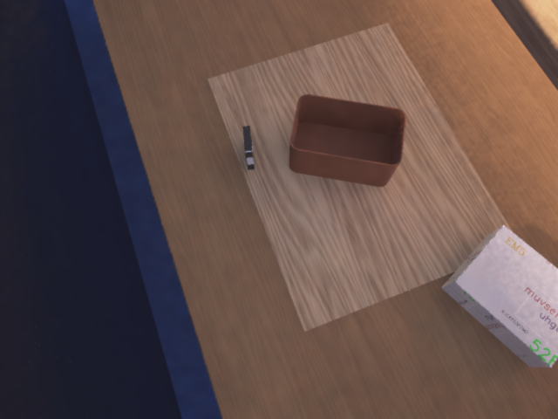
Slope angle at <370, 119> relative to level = 90 deg
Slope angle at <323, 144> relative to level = 0 deg
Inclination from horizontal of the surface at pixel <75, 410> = 90 deg
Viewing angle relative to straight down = 20 deg
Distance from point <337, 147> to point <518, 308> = 32 cm
